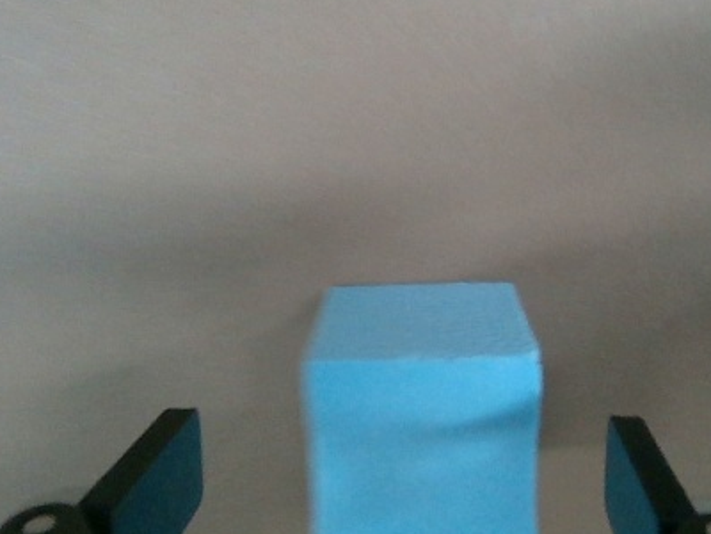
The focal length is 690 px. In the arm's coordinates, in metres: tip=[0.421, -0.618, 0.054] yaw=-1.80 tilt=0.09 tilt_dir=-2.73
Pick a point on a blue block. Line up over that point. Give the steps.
Blue block: pixel (420, 456)
Where the gripper would land: (404, 455)
Error right in the picture: about 0.004 m
Error up in the picture: about 0.005 m
Picture right, in the arm's axes = (cos(yaw), sin(yaw)) = (cos(-1.80), sin(-1.80)) = (-0.227, -0.974)
Picture up, in the arm's axes = (-sin(yaw), cos(yaw)) = (0.974, -0.227)
Move = error right * picture right + error up * picture up = 0.004 * (-0.227, -0.974) + 0.005 * (0.974, -0.227) = (0.004, -0.005) m
New position = tip + move = (0.421, -0.618) + (0.004, -0.005) = (0.425, -0.623) m
Distance to move = sqrt(0.004^2 + (-0.005)^2) = 0.006 m
Already lined up (within 0.02 m)? 0.006 < 0.02, so yes
